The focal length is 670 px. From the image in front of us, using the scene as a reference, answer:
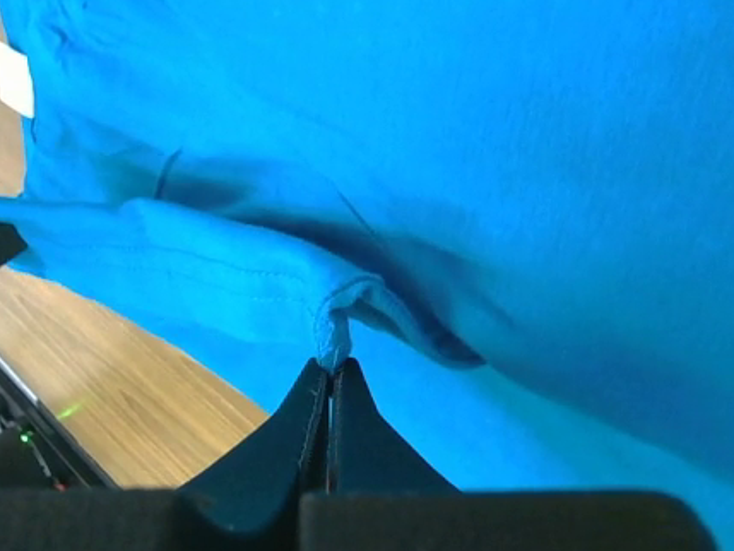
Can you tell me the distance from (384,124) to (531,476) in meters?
0.094

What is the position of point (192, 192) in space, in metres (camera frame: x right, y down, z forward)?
(-0.054, -0.026, 0.207)

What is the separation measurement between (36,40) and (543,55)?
0.666 feet

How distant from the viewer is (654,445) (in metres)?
0.136

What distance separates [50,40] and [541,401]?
204 mm

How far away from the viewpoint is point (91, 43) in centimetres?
21.6

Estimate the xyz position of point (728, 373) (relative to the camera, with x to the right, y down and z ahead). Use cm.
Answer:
(6.3, 1.7, 11.7)

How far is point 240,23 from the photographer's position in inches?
6.28

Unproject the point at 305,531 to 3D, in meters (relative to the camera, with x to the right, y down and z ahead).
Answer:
(-0.003, 0.013, 0.034)

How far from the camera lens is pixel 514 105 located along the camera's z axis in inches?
4.77

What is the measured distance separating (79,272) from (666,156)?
0.188 m

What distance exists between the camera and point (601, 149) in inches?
4.48

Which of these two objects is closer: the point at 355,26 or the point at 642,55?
the point at 642,55

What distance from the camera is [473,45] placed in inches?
4.78

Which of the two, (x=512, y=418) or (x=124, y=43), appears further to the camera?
(x=124, y=43)

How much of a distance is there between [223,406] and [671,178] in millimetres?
216

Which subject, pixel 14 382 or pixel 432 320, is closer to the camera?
pixel 432 320

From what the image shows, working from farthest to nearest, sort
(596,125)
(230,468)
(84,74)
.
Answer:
(84,74) > (596,125) > (230,468)

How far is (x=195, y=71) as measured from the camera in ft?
0.603

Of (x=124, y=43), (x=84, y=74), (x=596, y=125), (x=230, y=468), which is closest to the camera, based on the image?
(x=230, y=468)

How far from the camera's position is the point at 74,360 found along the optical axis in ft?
1.300

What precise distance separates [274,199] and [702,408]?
114mm

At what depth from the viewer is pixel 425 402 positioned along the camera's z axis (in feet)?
0.599
